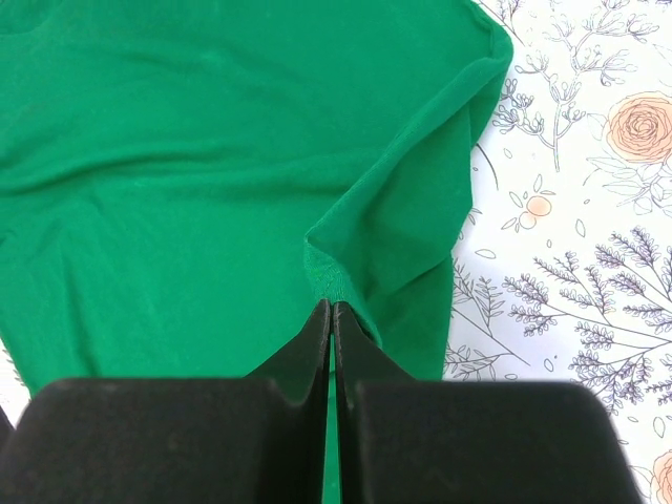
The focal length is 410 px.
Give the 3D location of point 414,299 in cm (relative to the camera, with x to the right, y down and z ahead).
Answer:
(4.5, 2.5, 24.1)

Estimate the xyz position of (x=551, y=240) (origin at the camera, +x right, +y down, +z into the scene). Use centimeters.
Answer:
(11.9, -0.9, 22.6)

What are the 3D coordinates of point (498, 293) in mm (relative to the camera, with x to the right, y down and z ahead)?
(92, 21, 234)

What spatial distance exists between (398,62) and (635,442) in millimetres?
250

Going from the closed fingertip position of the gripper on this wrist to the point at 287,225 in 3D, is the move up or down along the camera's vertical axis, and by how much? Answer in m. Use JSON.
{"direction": "up", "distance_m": 0.040}

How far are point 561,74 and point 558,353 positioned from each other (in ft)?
0.511

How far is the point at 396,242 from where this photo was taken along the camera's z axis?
0.789 ft

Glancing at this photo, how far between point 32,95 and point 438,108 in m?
0.361

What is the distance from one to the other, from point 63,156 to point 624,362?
16.29 inches

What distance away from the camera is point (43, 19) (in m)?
0.368

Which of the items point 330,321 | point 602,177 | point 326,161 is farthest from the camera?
point 326,161

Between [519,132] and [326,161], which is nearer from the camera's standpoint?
[519,132]

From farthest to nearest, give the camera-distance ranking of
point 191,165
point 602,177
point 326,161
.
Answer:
point 191,165 > point 326,161 > point 602,177

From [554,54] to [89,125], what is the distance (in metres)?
0.337

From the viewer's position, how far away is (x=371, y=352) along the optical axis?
0.096 metres

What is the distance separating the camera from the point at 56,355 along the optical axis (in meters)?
0.338

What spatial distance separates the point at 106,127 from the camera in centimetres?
32.5

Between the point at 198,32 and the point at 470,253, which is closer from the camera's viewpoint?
the point at 470,253

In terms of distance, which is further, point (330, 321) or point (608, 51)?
point (608, 51)

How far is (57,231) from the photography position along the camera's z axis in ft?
1.126

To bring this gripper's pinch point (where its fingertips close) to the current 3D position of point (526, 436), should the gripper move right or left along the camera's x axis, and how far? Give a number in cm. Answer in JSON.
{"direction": "right", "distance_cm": 1.6}

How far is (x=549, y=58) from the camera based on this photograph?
0.233 m

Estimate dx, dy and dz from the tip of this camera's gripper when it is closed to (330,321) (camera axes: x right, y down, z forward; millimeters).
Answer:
(0, 0, -28)

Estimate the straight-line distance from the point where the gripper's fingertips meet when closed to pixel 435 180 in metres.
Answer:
0.121

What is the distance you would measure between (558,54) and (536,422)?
262mm

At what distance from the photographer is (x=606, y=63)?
0.732ft

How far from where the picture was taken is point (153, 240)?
31.1 cm
